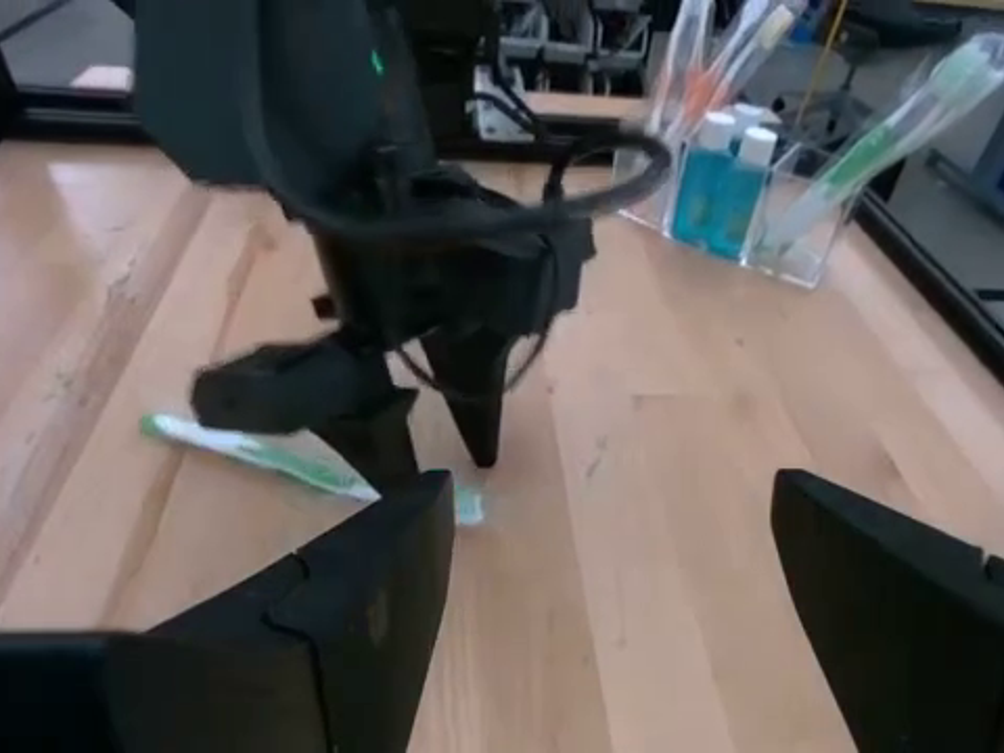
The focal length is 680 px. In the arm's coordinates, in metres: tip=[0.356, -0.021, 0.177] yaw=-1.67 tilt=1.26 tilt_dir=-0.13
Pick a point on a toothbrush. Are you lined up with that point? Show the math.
Toothbrush: pixel (170, 427)
Going straight down, the gripper lands: below the image
Error right in the image ~ -0.185 m
Error up in the image ~ 0.171 m
Image right, in the arm's axes = (cos(yaw), sin(yaw)) = (cos(-1.67), sin(-1.67)) = (-0.099, -0.995)
Image up, in the arm's axes = (-sin(yaw), cos(yaw)) = (0.995, -0.099)
Move = error right * image right + error up * image up = -0.185 * (-0.099, -0.995) + 0.171 * (0.995, -0.099) = (0.188, 0.167) m
New position = tip + move = (0.356, -0.021) + (0.188, 0.167) = (0.544, 0.146) m
Distance to move = sqrt(0.188**2 + 0.167**2) = 0.251 m
Lined up (within 0.02 m)? 0.251 >= 0.02, so no
